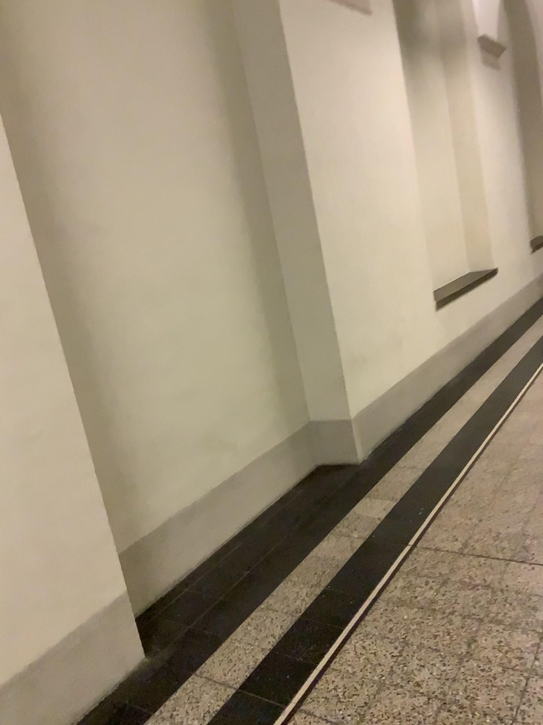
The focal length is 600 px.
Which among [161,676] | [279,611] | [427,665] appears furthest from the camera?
[279,611]

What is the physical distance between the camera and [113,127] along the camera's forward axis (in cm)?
262

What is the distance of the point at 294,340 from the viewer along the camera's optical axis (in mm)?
3668

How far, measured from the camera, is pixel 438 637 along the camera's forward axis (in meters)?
2.08

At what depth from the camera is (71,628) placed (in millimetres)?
2027

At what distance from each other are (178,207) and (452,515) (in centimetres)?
199

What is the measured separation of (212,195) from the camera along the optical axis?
316 cm

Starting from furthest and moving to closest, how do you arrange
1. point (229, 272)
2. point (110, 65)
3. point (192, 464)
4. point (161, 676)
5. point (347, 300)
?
1. point (347, 300)
2. point (229, 272)
3. point (192, 464)
4. point (110, 65)
5. point (161, 676)

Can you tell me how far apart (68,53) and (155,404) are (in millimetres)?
1510

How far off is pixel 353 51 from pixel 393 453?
267 centimetres

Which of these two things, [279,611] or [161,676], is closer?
[161,676]

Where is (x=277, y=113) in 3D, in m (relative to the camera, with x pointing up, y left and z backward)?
(1.36, -0.04, -3.40)

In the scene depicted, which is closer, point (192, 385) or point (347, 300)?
point (192, 385)

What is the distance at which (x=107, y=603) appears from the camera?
2.15 metres

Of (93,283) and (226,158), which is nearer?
(93,283)

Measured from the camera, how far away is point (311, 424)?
12.3 feet

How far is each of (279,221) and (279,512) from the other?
166 centimetres

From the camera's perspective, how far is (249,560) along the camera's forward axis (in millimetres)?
2828

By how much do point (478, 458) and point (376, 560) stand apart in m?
1.12

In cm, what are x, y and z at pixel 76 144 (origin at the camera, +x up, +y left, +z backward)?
(86, 79, -245)

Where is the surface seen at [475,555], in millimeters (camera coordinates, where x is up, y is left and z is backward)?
(-836, -855, -2512)

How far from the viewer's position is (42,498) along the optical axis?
6.43 feet

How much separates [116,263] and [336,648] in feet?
5.75
